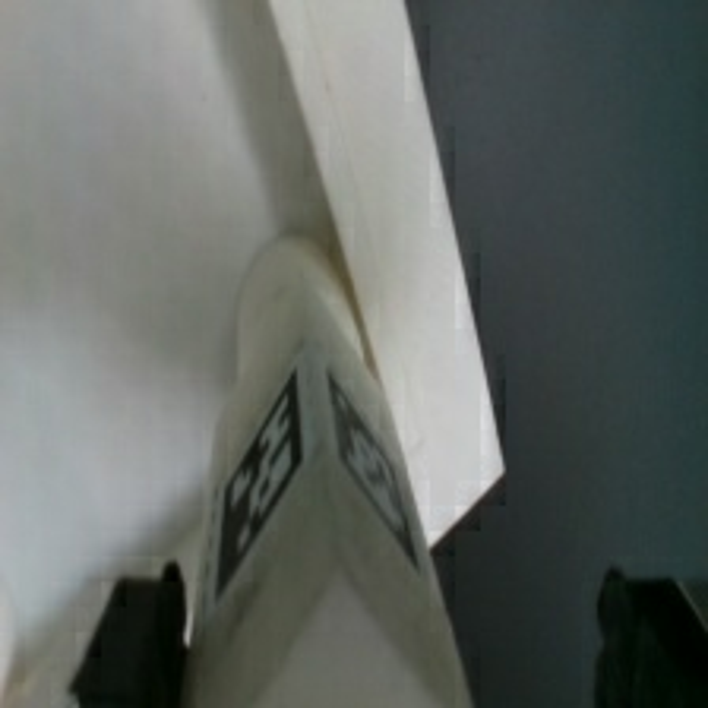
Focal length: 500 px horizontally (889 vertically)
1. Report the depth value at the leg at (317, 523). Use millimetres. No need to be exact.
67
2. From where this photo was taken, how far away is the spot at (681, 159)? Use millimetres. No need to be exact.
174
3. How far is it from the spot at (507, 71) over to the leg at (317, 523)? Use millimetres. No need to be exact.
117
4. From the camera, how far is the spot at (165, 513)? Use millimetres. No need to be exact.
160
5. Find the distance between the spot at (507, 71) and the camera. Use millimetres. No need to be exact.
153
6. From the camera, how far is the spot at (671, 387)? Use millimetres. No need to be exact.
196
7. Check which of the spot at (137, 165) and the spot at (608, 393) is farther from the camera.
spot at (608, 393)
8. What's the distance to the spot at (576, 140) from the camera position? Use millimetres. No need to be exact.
163
